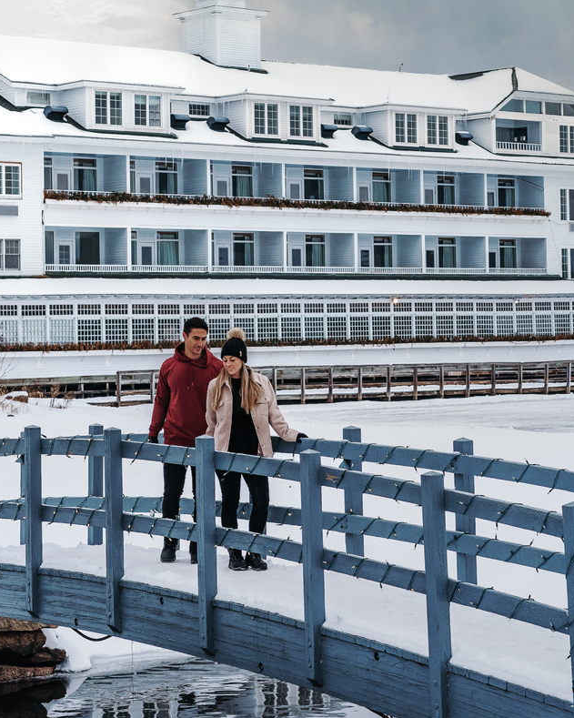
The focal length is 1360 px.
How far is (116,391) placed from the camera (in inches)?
1687

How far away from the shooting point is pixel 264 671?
31.8ft

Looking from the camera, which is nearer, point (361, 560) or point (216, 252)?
point (361, 560)

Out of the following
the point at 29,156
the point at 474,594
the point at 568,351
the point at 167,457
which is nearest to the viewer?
the point at 474,594

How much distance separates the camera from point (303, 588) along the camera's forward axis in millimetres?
9877

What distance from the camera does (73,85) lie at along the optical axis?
52174mm

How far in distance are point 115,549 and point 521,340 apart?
50.0 metres

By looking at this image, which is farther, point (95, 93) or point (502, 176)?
point (502, 176)

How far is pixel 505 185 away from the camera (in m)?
65.9

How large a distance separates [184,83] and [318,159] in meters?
6.63

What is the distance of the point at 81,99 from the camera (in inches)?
2065

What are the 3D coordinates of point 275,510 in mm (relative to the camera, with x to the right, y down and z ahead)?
(-91, 1142, 10356)

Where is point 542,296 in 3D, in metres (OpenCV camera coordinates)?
(11.41, -2.82, 61.27)

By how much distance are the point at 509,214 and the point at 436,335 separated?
30.1 ft

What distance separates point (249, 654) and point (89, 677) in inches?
220

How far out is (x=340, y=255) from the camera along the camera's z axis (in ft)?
197

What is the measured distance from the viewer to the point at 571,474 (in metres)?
7.97

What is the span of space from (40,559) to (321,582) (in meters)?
3.42

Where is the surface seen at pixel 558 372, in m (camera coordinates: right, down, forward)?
(11.06, 0.54, 56.00)

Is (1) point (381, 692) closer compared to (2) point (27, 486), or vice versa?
(1) point (381, 692)

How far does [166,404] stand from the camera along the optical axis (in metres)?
11.7

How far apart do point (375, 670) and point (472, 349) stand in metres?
49.9

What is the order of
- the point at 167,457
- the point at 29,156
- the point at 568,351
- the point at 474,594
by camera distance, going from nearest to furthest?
the point at 474,594 < the point at 167,457 < the point at 29,156 < the point at 568,351
